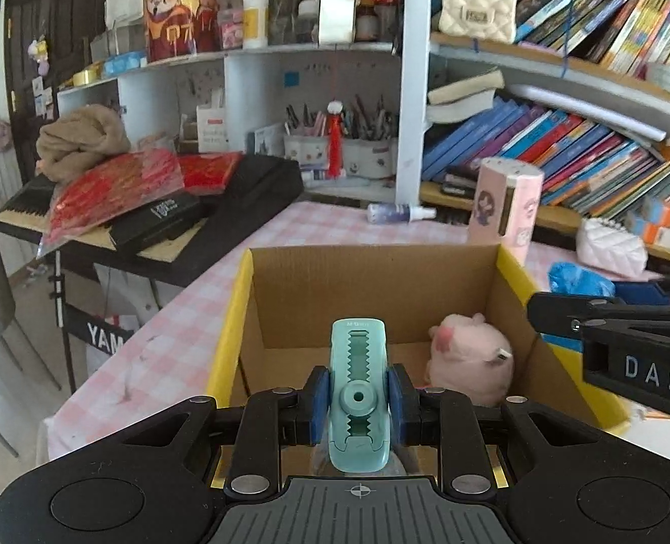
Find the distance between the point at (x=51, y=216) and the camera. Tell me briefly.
The distance from the camera to the point at (x=51, y=216) is 65.5 centimeters.
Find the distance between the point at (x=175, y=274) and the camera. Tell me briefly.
The distance from the camera to the point at (x=175, y=274) is 52.6 centimeters.
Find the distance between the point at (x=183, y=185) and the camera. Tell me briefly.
The distance from the camera to the point at (x=183, y=185) is 65.2 centimeters.
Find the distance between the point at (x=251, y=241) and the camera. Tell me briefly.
The distance from the camera to the point at (x=251, y=241) is 59.2 centimeters.
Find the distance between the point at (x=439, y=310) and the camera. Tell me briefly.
The distance from the camera to the point at (x=439, y=310) is 36.4 centimeters.
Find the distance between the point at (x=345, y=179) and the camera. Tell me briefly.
The distance from the camera to the point at (x=345, y=179) is 80.4 centimeters.
